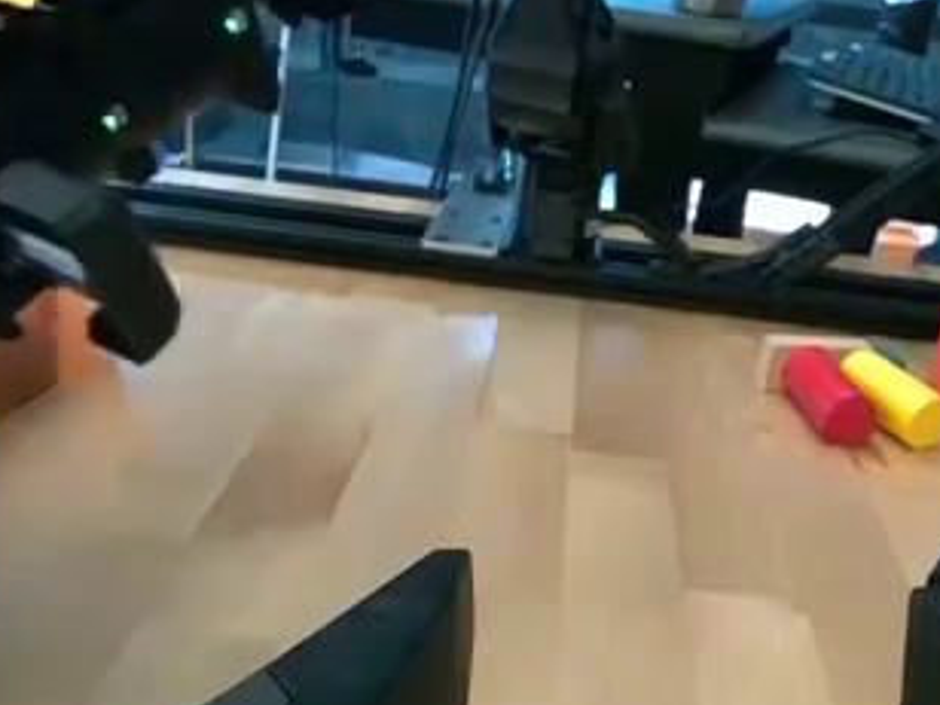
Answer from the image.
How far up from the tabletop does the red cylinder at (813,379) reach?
around 26 millimeters
